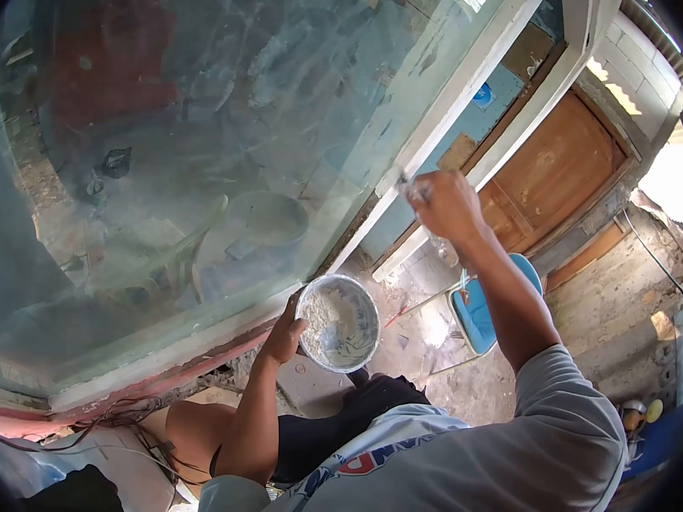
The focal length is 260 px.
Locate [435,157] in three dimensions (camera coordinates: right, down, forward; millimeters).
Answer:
(402, -413, 1010)

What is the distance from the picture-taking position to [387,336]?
1536 mm

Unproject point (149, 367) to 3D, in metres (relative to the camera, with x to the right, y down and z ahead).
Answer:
(-0.396, 0.239, 0.402)

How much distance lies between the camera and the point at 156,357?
1.356 ft

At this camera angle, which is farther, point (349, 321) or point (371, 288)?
point (371, 288)

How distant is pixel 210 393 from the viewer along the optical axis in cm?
59.5

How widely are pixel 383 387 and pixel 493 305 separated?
481 millimetres

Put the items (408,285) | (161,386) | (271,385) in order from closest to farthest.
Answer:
(271,385) → (161,386) → (408,285)

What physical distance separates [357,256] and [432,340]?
0.775 m

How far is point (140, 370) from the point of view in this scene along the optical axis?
391 mm

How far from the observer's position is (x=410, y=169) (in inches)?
15.14

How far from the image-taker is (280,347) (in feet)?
1.402

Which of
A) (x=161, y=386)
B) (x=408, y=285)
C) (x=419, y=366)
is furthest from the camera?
(x=408, y=285)

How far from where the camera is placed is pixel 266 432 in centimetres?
34.4

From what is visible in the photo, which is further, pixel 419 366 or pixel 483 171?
pixel 419 366

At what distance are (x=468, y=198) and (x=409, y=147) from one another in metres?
0.117

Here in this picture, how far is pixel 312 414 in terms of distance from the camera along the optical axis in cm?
68.4

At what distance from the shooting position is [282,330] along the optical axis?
449 mm

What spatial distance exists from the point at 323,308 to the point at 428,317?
4.482 ft

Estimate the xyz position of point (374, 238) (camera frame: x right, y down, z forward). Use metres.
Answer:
(0.196, -0.103, 1.555)

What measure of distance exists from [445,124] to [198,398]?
2.732 feet

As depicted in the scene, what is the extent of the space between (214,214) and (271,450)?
1351mm
